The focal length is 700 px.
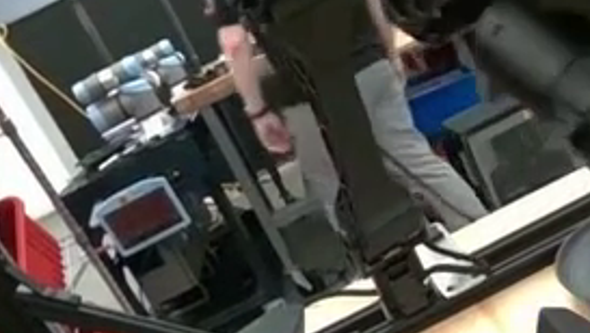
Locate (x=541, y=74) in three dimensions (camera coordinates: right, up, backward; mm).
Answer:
(99, 37, -275)

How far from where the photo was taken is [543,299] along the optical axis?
0.68 meters

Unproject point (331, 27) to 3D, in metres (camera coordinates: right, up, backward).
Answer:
(0.030, 0.108, -0.552)

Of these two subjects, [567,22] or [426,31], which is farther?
[426,31]

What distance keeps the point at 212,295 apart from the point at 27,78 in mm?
2379

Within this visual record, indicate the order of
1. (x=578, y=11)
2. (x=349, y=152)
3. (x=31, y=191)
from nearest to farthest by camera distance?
(x=578, y=11)
(x=349, y=152)
(x=31, y=191)

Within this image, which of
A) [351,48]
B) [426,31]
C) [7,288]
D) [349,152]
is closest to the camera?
[426,31]

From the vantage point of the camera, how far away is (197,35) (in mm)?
4705

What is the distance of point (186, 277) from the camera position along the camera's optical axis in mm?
2957

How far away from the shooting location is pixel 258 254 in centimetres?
307.1

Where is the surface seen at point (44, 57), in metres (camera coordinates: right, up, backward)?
(-1.601, 0.696, -4.705)

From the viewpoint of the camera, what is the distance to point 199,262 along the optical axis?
119.76 inches

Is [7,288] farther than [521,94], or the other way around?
[7,288]

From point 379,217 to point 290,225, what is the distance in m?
2.27

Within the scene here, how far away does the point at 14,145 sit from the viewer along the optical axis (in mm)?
1958

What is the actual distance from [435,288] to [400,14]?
1.563 ft

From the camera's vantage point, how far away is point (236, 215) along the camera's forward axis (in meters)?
3.10

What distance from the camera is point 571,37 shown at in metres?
0.27

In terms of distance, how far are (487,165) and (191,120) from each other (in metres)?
1.16

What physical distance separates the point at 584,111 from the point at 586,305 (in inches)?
17.25

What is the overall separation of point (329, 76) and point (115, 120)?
227.6cm

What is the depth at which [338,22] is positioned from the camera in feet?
1.82

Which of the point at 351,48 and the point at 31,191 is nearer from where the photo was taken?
the point at 351,48
